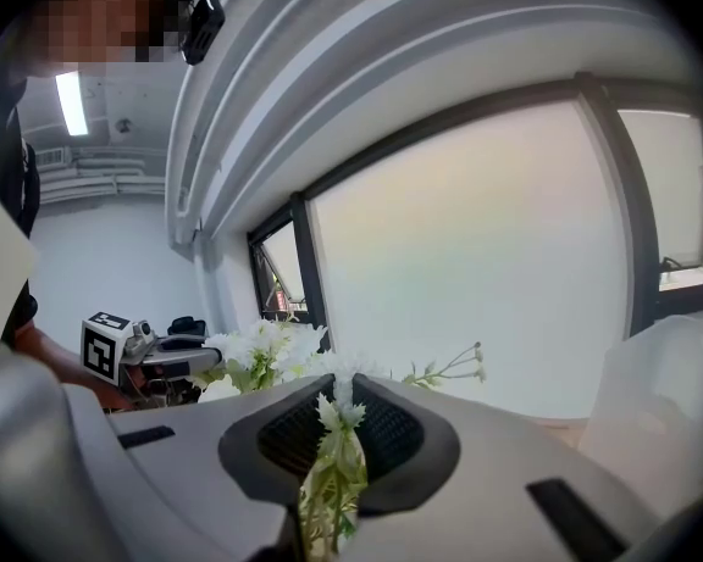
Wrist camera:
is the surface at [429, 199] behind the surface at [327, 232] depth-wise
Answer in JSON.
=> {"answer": false}
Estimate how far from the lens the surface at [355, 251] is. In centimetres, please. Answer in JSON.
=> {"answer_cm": 101.8}
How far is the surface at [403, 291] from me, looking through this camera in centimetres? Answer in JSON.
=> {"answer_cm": 87.7}
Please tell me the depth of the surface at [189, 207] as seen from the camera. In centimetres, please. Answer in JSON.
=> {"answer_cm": 113.3}
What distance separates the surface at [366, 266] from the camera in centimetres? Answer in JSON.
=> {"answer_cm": 98.8}
